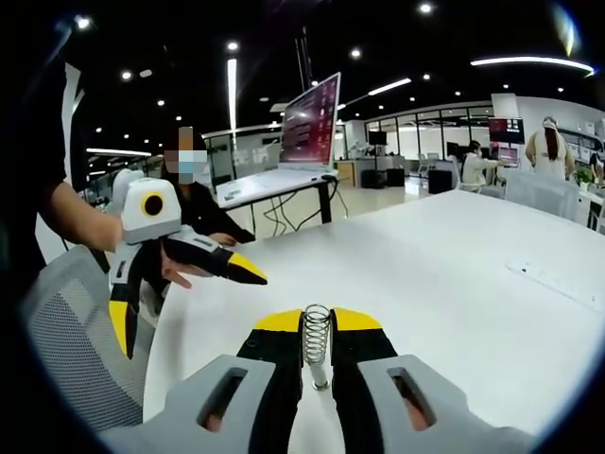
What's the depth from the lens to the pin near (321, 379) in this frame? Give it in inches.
5.3 inches
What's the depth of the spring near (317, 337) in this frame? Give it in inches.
4.3 inches
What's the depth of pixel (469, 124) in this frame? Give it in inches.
144.8 inches
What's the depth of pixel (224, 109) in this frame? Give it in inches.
162.9 inches
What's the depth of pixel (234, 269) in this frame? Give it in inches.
7.8 inches
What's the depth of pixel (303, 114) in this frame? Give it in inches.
20.3 inches
